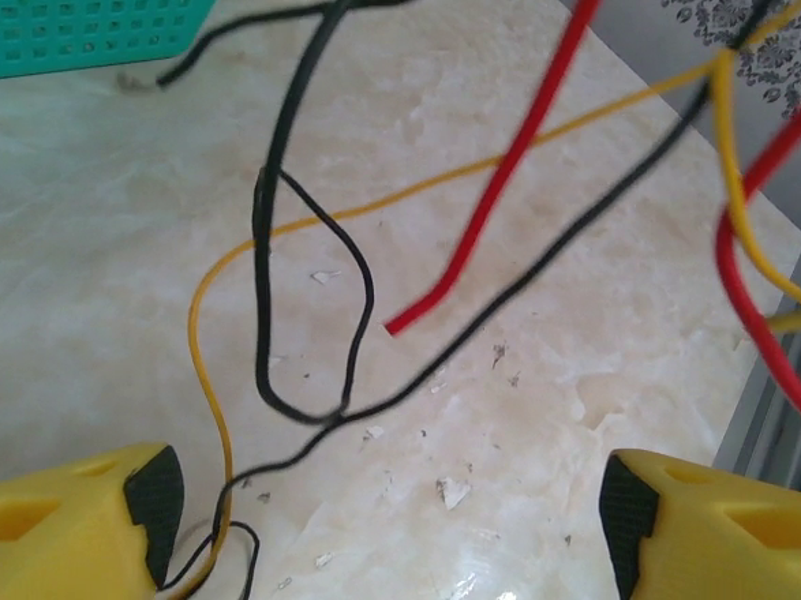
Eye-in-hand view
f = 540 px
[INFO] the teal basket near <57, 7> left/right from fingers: 138 millimeters to the left
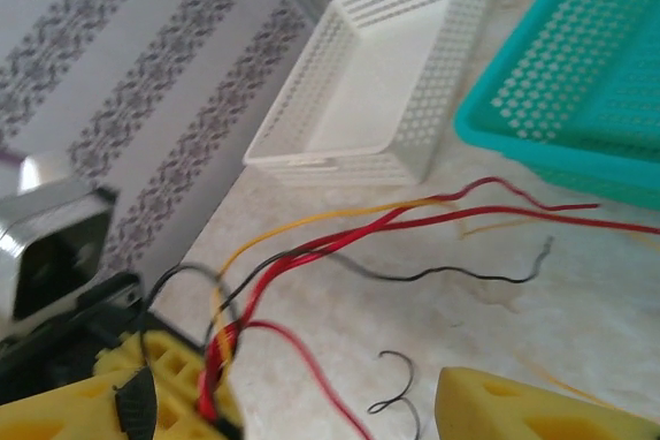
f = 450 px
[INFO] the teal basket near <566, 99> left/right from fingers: 247 millimeters to the right
